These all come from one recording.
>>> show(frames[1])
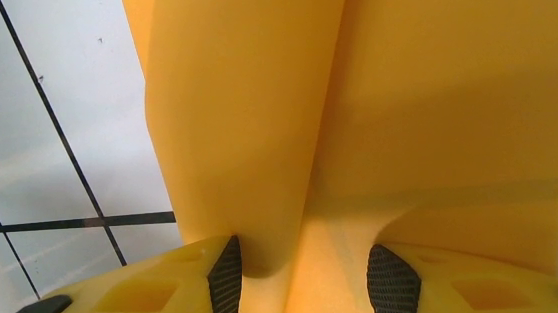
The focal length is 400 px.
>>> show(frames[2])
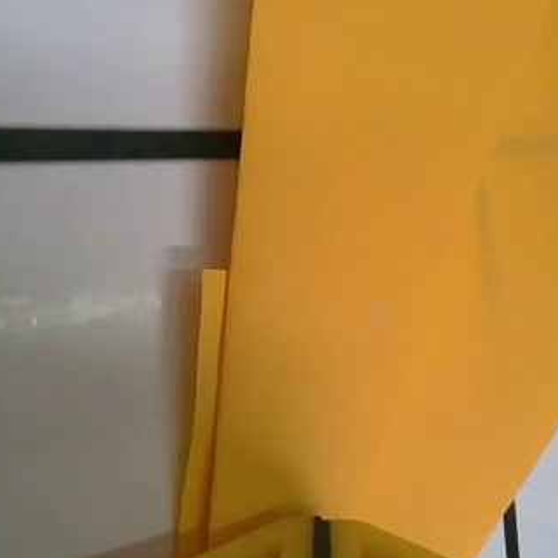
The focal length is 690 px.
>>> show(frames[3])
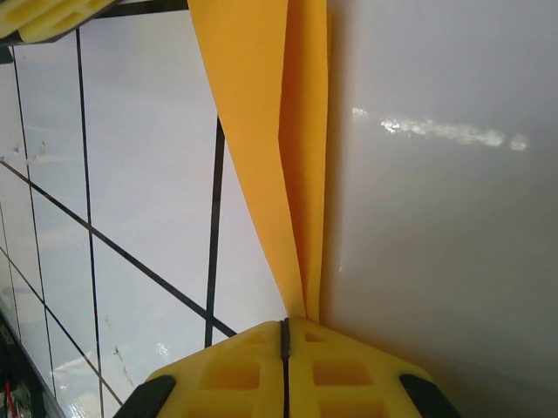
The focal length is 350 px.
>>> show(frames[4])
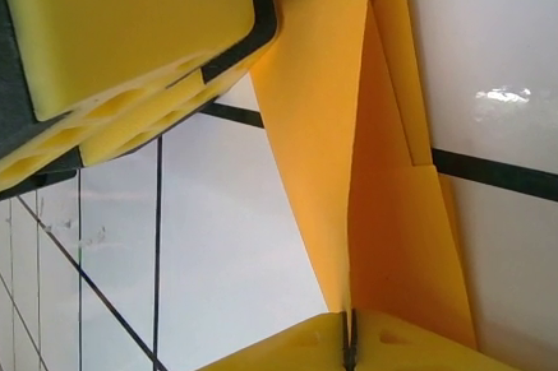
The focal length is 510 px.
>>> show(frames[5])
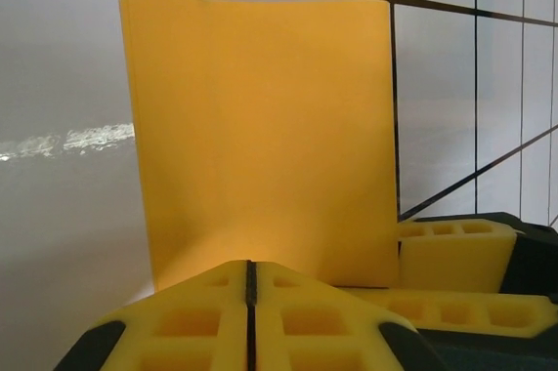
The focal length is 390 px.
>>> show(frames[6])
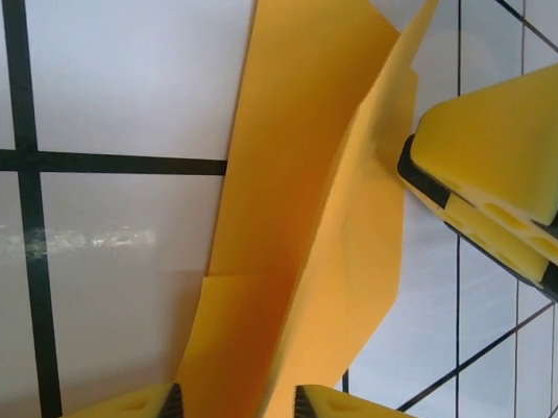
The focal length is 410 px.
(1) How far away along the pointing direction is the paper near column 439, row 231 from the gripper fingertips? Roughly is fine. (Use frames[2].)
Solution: 4cm
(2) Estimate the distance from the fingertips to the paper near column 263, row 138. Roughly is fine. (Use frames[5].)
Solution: 4cm
